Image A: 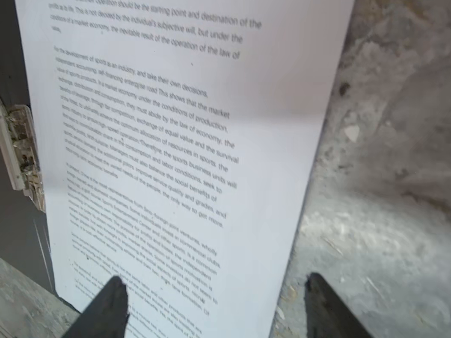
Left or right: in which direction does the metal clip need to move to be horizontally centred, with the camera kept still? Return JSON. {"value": "right"}
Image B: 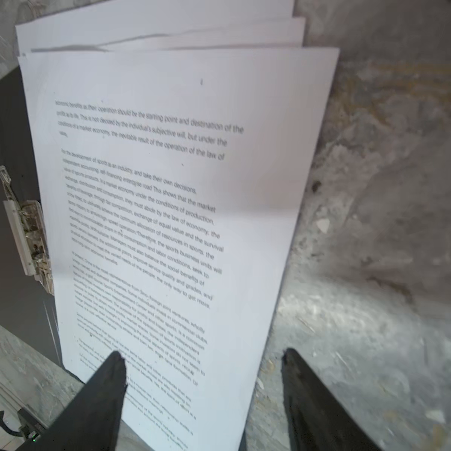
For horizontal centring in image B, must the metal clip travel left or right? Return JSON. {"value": "right"}
